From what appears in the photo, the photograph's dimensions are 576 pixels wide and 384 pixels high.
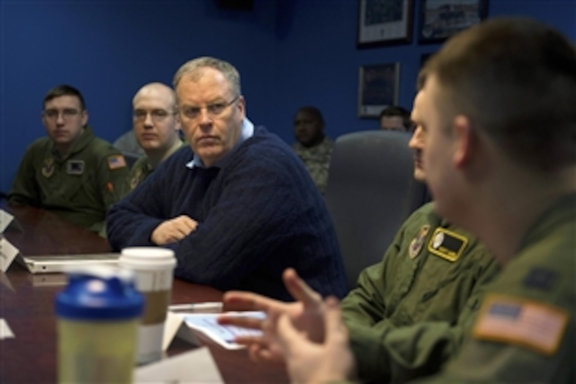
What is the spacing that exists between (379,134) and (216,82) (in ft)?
1.95

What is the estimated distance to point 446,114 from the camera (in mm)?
938

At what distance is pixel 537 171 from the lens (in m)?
0.89

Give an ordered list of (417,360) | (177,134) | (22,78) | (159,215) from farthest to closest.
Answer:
(22,78), (177,134), (159,215), (417,360)

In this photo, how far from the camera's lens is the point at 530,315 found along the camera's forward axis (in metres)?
0.76

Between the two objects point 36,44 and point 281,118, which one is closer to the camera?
point 36,44

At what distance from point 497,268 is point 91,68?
529 cm

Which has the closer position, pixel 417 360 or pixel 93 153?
pixel 417 360

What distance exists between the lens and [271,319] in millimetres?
1072

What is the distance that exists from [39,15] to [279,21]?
2124 mm

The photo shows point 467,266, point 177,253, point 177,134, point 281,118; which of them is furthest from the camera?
point 281,118

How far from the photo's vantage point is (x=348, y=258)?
2.60 meters

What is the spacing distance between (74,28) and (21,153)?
1.08 meters

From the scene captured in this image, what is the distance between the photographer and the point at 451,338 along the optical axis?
116 centimetres

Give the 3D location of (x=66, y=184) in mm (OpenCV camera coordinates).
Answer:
(-1201, -43, 4094)

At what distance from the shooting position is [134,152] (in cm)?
574

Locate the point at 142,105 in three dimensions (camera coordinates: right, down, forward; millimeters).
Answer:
(-712, -421, 3689)

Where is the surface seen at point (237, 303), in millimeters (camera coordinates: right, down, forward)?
(-81, 179, 1219)

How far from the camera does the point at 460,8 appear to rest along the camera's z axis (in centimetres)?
490

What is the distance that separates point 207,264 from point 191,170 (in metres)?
0.57

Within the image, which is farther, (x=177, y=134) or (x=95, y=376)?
(x=177, y=134)

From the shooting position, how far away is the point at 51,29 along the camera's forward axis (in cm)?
593

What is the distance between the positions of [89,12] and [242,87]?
1462mm
